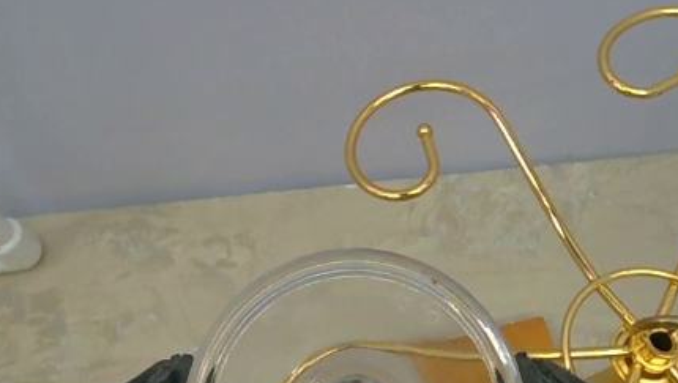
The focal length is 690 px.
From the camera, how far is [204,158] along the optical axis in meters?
0.58

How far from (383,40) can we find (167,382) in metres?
0.38

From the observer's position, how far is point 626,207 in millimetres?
581

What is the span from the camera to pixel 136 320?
57.5 cm

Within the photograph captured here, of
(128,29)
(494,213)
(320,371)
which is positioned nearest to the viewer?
(320,371)

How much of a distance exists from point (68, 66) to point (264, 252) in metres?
0.21

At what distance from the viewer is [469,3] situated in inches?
17.61

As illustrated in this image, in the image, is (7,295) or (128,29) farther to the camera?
(7,295)

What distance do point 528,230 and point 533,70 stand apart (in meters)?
0.14

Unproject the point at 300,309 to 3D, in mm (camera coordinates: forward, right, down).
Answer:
(143, -8, 25)

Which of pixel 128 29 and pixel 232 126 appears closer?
pixel 128 29

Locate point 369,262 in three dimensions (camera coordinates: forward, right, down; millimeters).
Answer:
(143, 7, 15)

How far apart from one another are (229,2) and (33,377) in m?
0.35

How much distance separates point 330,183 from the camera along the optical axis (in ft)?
2.04

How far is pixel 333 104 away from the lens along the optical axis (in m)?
0.53

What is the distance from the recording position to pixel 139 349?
0.56m

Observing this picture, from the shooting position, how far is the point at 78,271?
60.2 centimetres

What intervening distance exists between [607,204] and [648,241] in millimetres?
47

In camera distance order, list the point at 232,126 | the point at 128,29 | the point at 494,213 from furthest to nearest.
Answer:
the point at 494,213 → the point at 232,126 → the point at 128,29

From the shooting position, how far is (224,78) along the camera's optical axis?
0.50 meters

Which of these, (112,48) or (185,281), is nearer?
(112,48)

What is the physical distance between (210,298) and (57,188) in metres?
0.17

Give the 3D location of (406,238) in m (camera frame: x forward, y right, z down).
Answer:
(0.587, 0.058, 0.041)
